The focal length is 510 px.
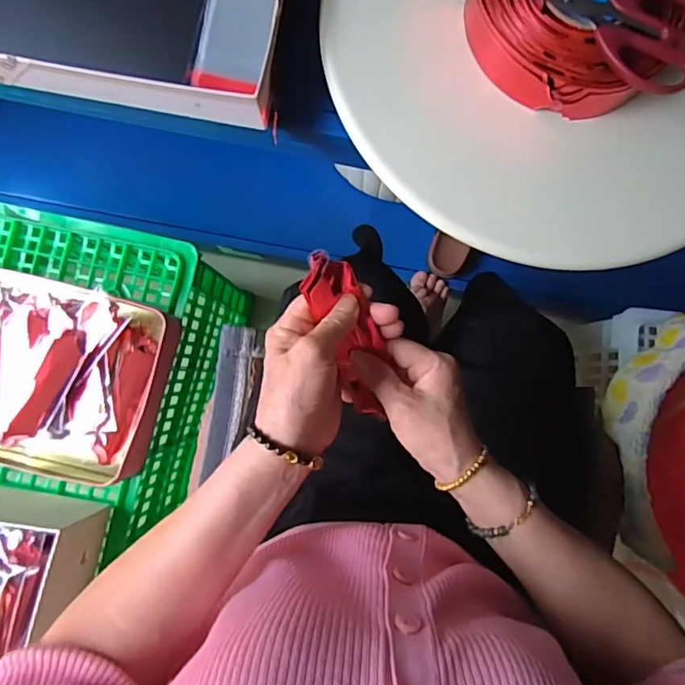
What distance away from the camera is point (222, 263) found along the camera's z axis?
38.75 inches

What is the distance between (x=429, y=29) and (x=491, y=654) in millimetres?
445

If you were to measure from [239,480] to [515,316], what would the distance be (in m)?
0.40

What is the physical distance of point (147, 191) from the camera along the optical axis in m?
0.87

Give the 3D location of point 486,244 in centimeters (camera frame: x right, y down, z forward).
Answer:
(11.8, -8.0, 39.7)

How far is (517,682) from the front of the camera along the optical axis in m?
0.23

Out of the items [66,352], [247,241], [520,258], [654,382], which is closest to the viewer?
[520,258]

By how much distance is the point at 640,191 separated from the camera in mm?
400

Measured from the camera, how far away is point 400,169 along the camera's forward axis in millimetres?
401

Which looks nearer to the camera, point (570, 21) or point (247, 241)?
point (570, 21)

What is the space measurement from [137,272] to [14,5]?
0.31m

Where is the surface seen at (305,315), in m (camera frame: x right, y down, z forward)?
(-0.024, -0.020, 0.355)

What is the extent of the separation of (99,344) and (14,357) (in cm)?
9.3

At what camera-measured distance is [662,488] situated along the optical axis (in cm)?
61.6

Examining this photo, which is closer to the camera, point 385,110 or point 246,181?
point 385,110

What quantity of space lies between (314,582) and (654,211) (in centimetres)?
38.3

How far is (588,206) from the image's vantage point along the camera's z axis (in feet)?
1.32

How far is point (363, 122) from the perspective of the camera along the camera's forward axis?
15.88 inches

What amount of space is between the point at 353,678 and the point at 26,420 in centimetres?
51.0

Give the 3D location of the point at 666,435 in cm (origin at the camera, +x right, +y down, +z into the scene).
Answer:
(42.1, 11.8, 63.2)

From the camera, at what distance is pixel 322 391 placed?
1.064 feet

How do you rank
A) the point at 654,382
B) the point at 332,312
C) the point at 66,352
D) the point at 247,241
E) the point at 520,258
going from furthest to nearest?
the point at 247,241 → the point at 66,352 → the point at 654,382 → the point at 520,258 → the point at 332,312

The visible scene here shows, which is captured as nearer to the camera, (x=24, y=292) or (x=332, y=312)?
(x=332, y=312)
